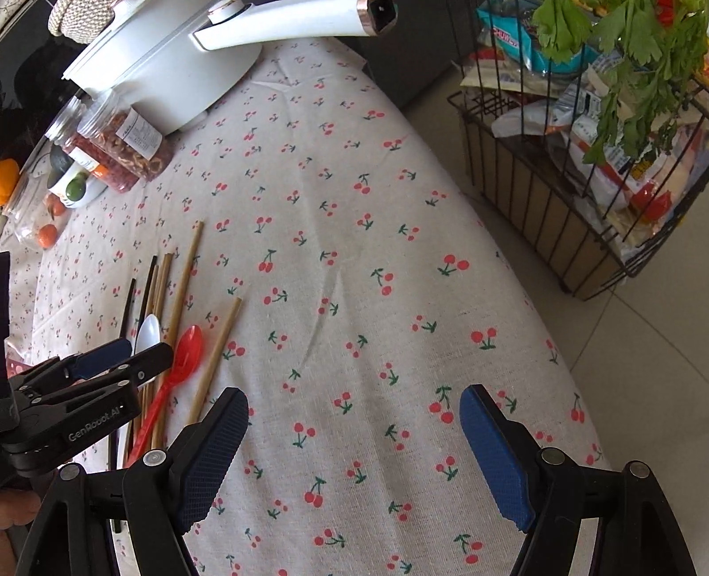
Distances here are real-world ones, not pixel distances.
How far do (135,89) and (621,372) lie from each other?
75.4 cm

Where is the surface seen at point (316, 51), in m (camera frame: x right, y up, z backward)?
(-0.048, 0.293, -0.310)

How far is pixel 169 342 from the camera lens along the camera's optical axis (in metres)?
0.227

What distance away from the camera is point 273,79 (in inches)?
12.36

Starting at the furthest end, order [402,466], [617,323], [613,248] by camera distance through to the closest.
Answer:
[617,323] > [613,248] > [402,466]

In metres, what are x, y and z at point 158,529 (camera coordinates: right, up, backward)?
(-0.035, -0.040, -0.039)

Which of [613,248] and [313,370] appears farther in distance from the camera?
[613,248]

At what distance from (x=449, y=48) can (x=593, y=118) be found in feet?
1.961

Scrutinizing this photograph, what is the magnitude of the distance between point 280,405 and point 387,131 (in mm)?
213

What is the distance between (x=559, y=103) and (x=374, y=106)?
0.533ft

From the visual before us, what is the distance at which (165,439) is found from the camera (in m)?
0.206

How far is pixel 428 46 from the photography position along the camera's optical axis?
1.788 feet

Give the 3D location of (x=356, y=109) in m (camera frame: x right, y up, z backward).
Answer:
(0.000, 0.164, -0.255)

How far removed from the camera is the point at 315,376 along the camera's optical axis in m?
0.188

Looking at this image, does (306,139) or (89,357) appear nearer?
(89,357)

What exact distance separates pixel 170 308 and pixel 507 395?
254 millimetres

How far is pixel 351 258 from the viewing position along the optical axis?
0.206 meters

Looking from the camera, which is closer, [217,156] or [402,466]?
[402,466]

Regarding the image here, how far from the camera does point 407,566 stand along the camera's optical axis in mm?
129

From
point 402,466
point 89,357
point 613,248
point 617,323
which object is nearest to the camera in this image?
point 402,466

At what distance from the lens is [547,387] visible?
5.75 inches

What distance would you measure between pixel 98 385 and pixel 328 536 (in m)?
0.152

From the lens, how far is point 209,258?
0.816ft
